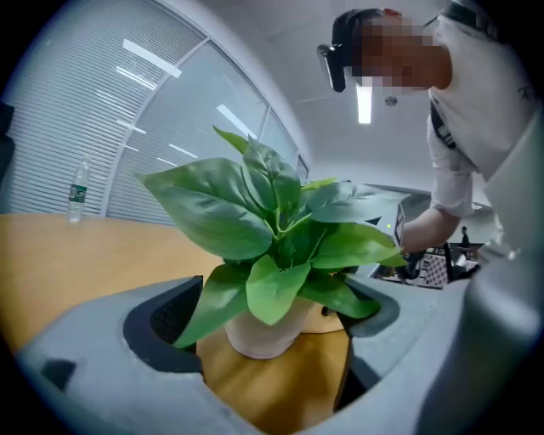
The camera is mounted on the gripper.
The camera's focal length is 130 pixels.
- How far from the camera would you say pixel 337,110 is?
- 1.86 meters
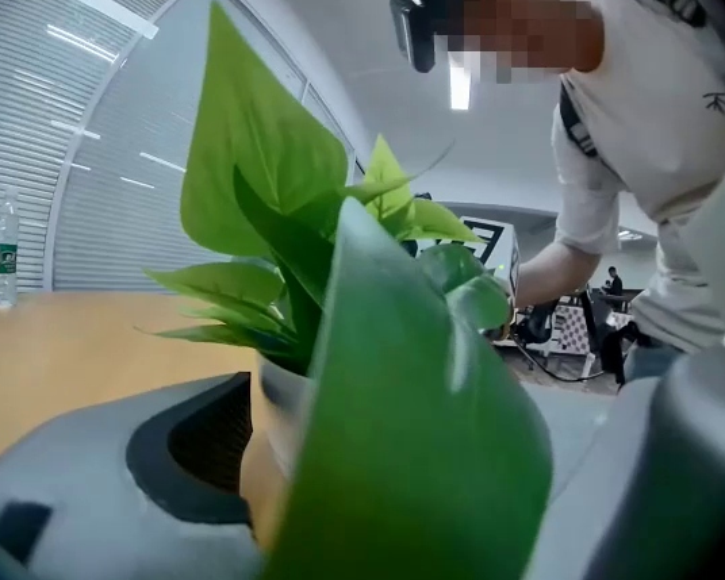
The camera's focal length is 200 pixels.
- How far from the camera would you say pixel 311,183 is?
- 0.11 meters
